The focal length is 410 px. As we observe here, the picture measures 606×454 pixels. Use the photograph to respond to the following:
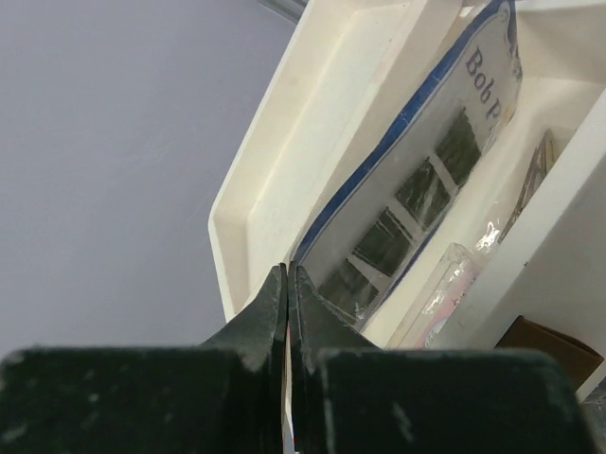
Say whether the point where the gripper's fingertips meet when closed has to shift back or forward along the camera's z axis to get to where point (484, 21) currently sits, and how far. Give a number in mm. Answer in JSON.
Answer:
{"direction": "forward", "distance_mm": 20}

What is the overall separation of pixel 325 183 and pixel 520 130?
0.386 feet

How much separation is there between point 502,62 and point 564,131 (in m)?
0.056

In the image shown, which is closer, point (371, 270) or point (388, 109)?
point (371, 270)

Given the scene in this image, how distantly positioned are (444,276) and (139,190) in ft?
1.303

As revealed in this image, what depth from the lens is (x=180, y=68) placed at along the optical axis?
0.558 meters

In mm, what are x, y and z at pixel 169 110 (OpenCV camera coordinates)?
(-179, -156, 541)

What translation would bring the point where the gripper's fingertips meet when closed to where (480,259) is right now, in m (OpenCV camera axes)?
(0.102, 0.001, 0.076)

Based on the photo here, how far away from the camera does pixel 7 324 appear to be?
1.404 feet

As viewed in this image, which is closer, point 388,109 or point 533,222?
point 533,222

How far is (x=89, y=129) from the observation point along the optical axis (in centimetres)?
49.6

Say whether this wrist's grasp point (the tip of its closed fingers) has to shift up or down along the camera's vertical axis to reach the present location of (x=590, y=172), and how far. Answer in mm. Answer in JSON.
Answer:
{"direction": "up", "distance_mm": 34}

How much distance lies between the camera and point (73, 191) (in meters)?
0.477

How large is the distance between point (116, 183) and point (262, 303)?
0.457 m

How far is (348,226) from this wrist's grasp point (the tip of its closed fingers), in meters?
0.032

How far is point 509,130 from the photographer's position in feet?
0.816

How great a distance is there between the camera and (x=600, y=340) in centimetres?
15.7

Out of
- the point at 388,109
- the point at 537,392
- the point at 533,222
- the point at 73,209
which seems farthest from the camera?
the point at 73,209

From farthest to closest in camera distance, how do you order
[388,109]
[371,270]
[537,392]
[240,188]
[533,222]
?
[240,188]
[388,109]
[371,270]
[533,222]
[537,392]

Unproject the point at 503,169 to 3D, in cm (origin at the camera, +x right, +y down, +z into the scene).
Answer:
(11.7, -3.3, 24.1)

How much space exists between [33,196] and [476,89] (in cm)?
47.5

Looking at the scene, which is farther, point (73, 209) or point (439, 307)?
point (73, 209)

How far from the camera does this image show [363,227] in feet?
0.547

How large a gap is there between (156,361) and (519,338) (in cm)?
14.6

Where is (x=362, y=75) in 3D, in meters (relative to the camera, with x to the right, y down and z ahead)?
(0.041, -0.106, 0.287)

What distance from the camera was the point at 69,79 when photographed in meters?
0.496

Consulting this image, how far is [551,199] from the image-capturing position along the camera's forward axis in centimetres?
13.5
